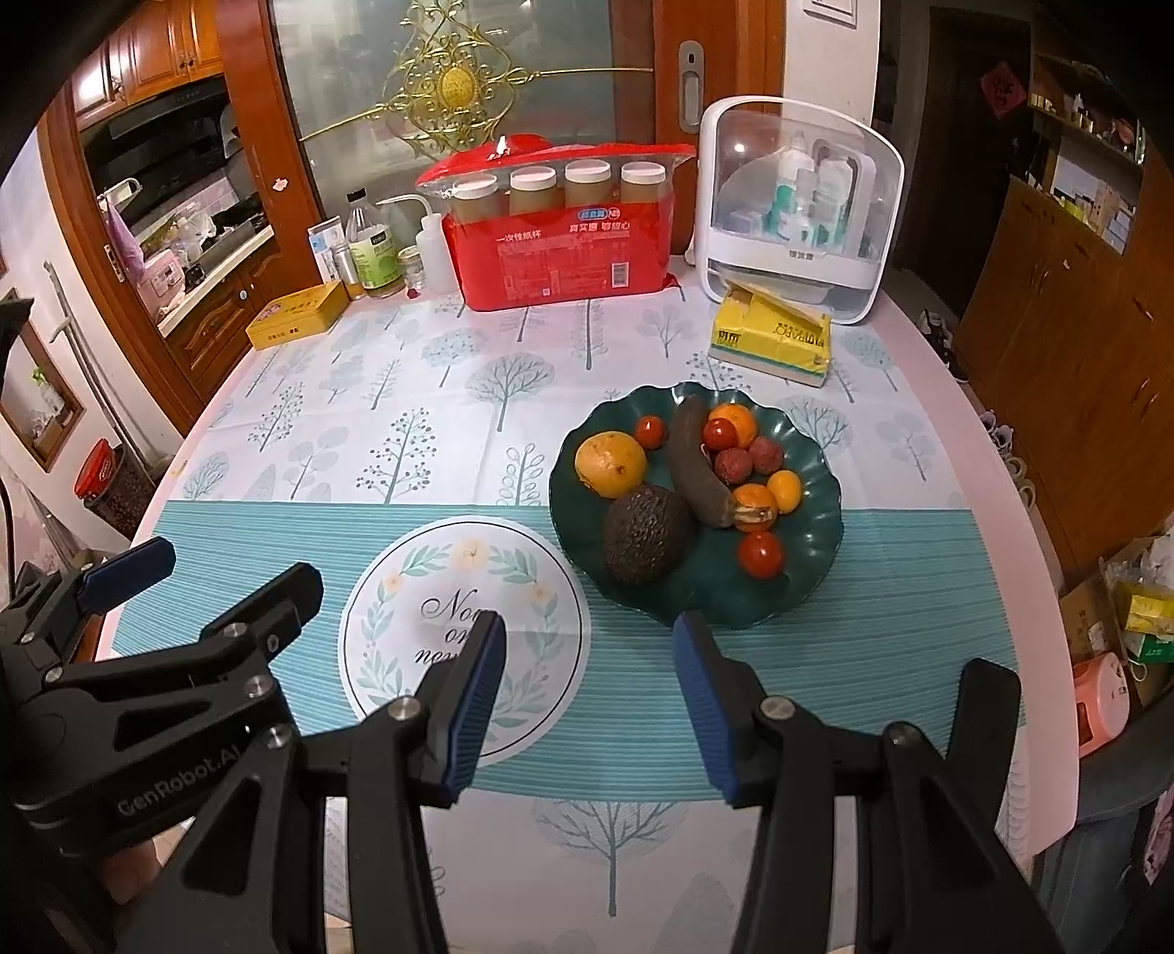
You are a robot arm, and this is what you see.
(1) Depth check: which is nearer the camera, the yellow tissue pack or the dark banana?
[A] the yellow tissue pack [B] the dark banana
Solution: [B]
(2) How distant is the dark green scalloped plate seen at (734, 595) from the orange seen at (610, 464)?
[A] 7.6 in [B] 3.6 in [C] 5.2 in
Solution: [C]
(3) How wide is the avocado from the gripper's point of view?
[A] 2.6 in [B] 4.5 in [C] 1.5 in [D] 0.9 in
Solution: [A]
